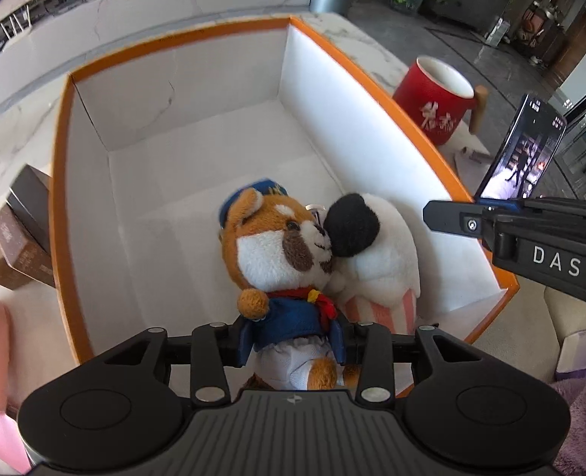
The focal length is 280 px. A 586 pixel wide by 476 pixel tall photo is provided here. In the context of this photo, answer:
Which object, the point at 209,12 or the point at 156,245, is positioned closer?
the point at 156,245

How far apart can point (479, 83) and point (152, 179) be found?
2.00 m

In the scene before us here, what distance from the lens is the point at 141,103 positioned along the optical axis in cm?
21.9

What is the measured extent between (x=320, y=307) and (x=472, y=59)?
8.048 ft

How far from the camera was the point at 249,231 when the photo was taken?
0.473ft

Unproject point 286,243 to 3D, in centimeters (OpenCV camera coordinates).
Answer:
(-0.3, 0.3, 14.2)

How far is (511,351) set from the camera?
0.23m

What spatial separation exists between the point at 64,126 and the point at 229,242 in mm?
152

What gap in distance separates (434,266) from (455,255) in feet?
0.07

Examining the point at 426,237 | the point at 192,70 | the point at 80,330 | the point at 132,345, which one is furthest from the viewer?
the point at 192,70

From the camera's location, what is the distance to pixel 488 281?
142mm

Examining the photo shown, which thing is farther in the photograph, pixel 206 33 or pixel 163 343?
pixel 206 33

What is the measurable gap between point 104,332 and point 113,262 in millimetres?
69

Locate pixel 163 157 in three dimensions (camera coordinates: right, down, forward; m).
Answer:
(-0.129, -0.081, 0.253)

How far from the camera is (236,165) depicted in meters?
0.26

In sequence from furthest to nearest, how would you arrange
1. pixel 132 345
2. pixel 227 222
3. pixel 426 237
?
pixel 426 237, pixel 227 222, pixel 132 345

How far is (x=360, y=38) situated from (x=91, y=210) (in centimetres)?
53.7

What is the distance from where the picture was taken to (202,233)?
0.23m

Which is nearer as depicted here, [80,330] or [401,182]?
[80,330]

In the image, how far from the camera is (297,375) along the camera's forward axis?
115 mm

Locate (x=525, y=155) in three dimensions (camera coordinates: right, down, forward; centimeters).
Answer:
(24.1, -8.8, 20.9)

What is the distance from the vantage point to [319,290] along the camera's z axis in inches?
5.94

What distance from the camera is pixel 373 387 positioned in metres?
0.06
